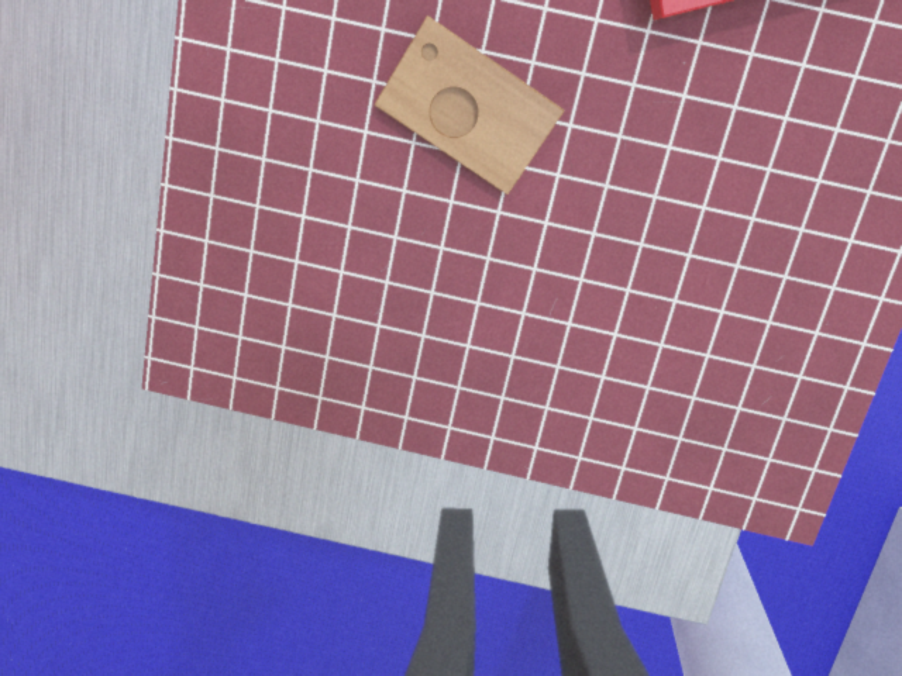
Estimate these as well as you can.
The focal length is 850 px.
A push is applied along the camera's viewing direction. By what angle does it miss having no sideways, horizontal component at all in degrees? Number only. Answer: 19
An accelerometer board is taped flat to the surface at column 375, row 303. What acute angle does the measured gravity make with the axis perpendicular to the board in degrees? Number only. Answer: 0
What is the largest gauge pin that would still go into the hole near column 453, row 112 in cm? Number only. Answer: 2
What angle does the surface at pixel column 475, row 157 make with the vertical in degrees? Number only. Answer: 90
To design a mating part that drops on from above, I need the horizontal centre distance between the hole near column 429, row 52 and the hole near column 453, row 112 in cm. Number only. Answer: 3
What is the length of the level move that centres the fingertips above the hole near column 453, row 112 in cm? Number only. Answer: 6
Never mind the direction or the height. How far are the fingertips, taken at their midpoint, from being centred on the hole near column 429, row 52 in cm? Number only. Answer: 9
